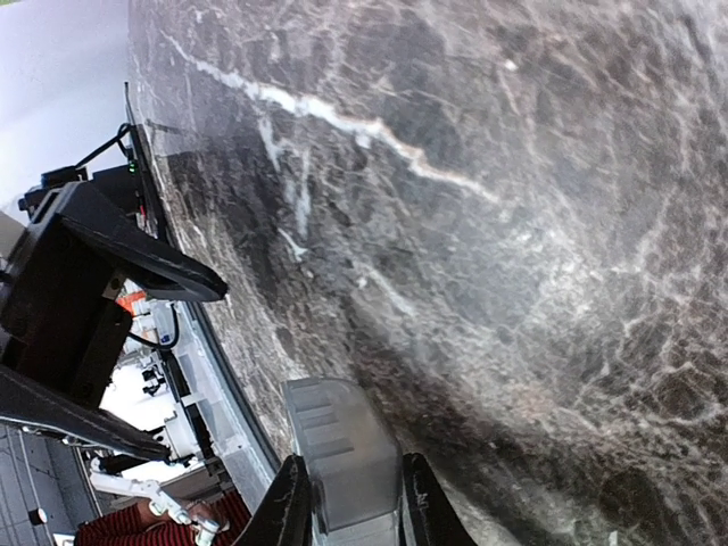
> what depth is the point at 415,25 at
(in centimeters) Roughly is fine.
6
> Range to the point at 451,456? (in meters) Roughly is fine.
0.09
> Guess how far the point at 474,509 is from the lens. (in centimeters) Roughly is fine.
9
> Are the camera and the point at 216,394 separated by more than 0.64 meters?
No.
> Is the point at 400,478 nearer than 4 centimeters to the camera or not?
No.
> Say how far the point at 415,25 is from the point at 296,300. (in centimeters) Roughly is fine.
10
